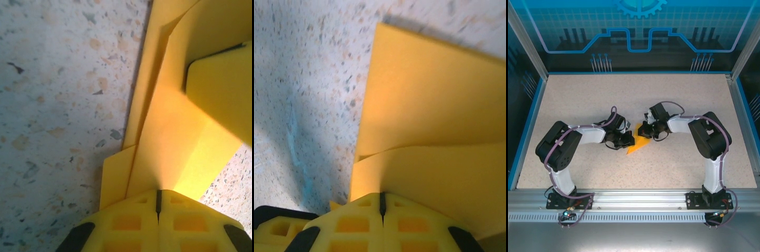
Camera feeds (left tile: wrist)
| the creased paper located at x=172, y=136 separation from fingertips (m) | 0.031 |
